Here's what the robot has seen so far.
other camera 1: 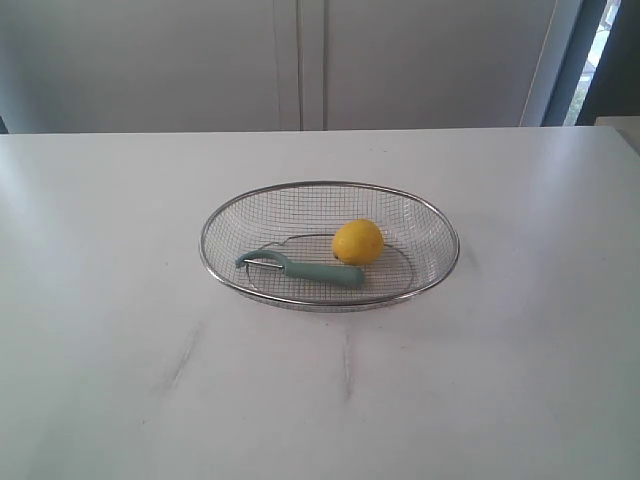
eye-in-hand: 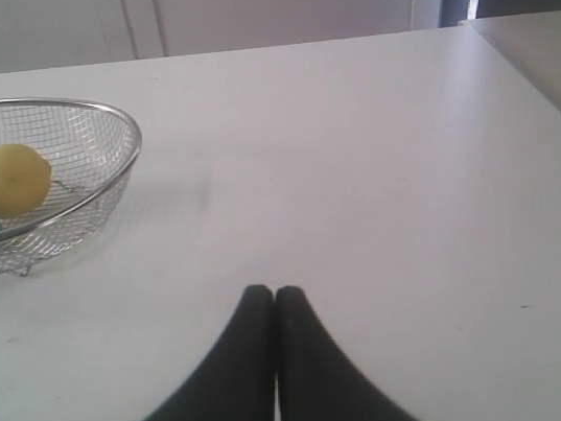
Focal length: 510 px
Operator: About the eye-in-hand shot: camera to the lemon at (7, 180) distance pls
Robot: roughly 40.5 cm
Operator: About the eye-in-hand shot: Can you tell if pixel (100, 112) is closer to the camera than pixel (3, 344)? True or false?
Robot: false
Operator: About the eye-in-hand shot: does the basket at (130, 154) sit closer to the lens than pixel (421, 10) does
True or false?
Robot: true
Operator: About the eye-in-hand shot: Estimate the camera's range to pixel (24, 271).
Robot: roughly 37.0 cm
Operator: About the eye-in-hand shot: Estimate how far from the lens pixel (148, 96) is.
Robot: roughly 59.6 cm
